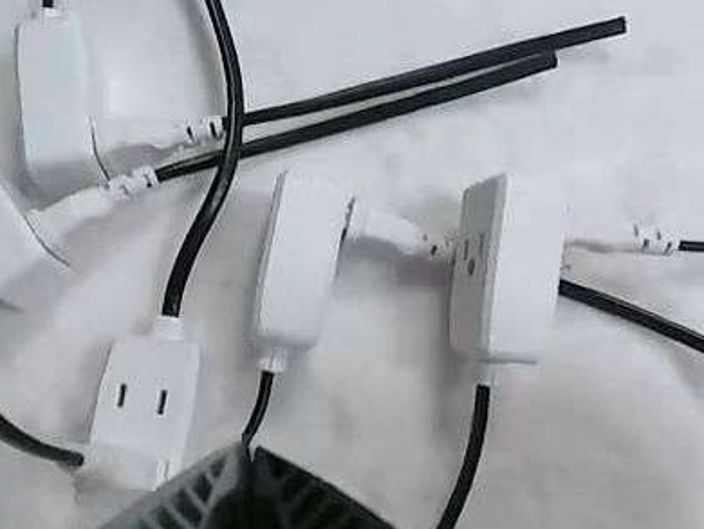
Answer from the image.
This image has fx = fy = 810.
[request] How far is the white two-slot socket located at (141,408) located from the white plug located at (300,255) (metres)? Digits only.
[reply] 0.062
[request] How far is the spot at pixel (212,44) located from the spot at pixel (222,466) (metres)? Digits only.
[reply] 0.189
[request] How far is the spot at pixel (58,251) located from the spot at pixel (556,80) (metres)? Digits only.
[reply] 0.163
